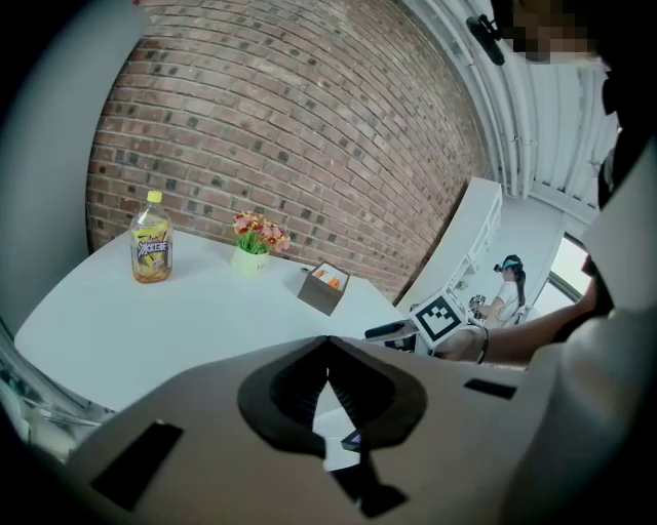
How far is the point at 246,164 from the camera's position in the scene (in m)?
0.487

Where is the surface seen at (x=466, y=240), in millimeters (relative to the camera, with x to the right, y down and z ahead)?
(1091, -170, 984)

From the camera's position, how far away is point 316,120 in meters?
0.495

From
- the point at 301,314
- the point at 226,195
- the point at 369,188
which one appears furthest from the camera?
the point at 369,188

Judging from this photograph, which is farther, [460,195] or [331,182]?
[460,195]

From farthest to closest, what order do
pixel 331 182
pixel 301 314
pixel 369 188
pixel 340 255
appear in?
1. pixel 340 255
2. pixel 369 188
3. pixel 331 182
4. pixel 301 314

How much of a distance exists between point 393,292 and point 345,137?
1.279 meters

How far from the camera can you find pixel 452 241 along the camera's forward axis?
108.5 centimetres

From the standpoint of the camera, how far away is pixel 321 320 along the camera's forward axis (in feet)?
1.512

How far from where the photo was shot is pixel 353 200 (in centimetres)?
74.6

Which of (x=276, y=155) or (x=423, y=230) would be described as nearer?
(x=276, y=155)

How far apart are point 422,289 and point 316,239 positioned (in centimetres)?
107.6

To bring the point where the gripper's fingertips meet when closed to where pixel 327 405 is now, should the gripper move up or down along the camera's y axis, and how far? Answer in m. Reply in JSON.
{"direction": "down", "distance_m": 0.223}

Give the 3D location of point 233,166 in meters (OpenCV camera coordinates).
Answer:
(-0.355, -0.356, 0.471)

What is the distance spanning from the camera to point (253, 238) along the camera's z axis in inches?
17.18

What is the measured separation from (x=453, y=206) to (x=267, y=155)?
150.1 centimetres

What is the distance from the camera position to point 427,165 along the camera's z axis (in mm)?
811

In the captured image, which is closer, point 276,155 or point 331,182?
point 276,155

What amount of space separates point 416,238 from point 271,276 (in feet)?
3.584

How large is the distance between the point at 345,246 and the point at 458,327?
724mm

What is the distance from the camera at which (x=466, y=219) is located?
98.6 cm

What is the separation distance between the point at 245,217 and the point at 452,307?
51.8 cm

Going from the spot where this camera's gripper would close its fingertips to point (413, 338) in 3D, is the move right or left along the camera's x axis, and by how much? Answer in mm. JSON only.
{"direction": "right", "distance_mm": 126}

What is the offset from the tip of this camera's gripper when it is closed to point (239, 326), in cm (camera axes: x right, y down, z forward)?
(-20.6, 9.1, 19.3)

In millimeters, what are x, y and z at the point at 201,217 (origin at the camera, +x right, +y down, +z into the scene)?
(-505, -175, 503)

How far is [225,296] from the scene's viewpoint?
354mm

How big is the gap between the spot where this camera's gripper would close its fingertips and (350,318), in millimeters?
461
